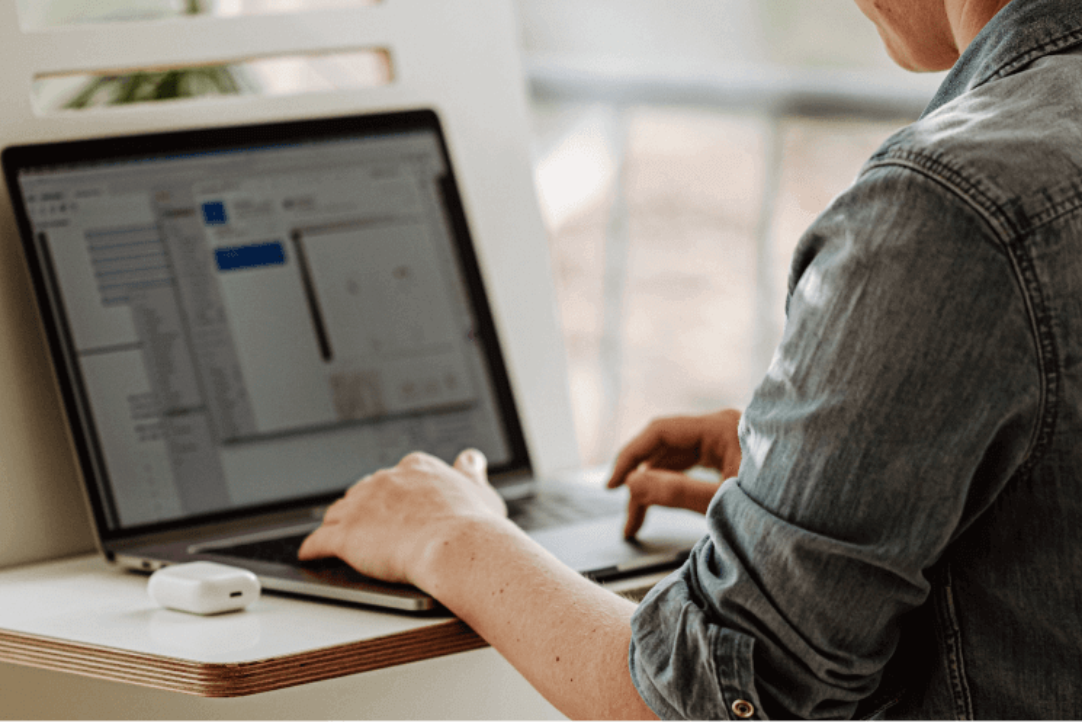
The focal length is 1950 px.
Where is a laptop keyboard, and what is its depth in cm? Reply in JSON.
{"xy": [519, 516], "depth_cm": 106.4}
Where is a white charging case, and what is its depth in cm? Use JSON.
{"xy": [204, 589], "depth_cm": 89.1}
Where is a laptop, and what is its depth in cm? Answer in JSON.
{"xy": [281, 343], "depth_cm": 108.5}
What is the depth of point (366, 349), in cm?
111.3
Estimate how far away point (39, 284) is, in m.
1.03
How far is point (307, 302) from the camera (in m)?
1.10
